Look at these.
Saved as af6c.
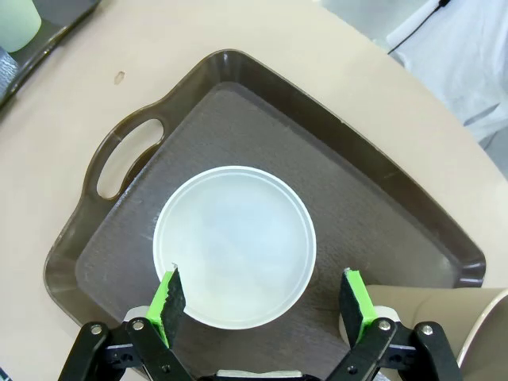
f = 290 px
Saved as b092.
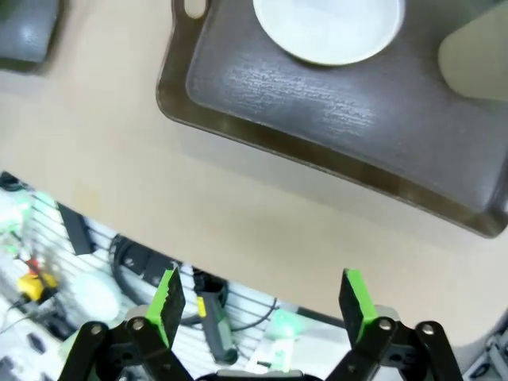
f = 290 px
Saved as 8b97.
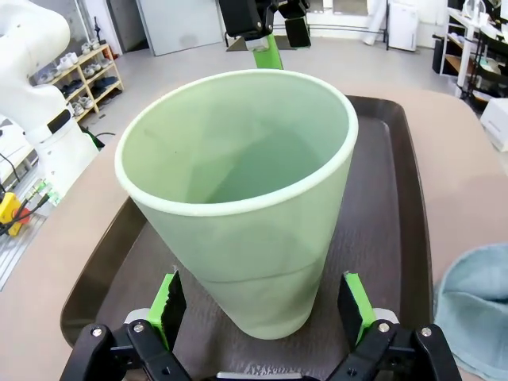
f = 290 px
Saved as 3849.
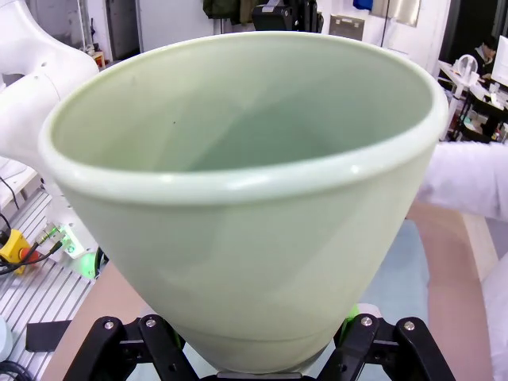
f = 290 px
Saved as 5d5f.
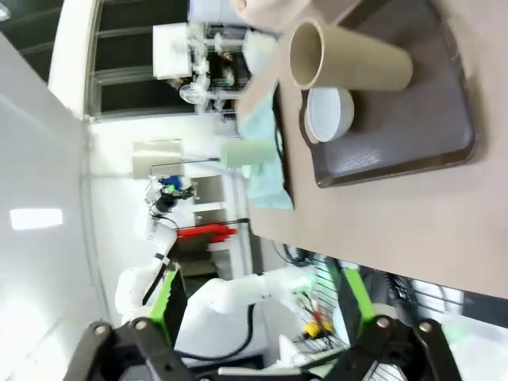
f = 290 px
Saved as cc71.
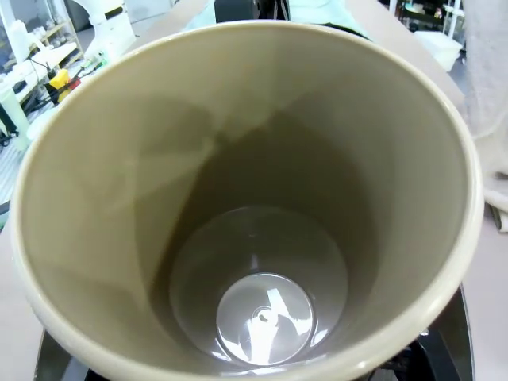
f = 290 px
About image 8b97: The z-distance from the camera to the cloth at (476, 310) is 6.4 inches.
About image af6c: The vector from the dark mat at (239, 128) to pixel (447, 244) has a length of 10.2 inches.
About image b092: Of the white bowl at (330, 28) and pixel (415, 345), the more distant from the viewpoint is the white bowl at (330, 28).
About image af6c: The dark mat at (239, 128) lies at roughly 10.4 inches from the camera.
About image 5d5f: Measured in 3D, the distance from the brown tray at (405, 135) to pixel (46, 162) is 138.7 inches.
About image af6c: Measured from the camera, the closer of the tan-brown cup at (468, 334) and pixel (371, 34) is the tan-brown cup at (468, 334).
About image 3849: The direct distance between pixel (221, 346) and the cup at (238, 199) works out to 2.4 inches.
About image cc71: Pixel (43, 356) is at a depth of 5.4 inches.
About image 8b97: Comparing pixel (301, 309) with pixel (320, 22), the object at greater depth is pixel (320, 22).
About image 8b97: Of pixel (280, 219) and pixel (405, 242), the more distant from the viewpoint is pixel (405, 242).
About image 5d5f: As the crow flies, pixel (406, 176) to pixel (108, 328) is 16.3 inches.
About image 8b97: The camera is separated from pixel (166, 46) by 139.3 inches.
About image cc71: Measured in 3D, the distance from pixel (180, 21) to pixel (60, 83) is 16.2 inches.
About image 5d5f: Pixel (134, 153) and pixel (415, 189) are 173.5 inches apart.
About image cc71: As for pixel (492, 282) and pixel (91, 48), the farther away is pixel (91, 48).
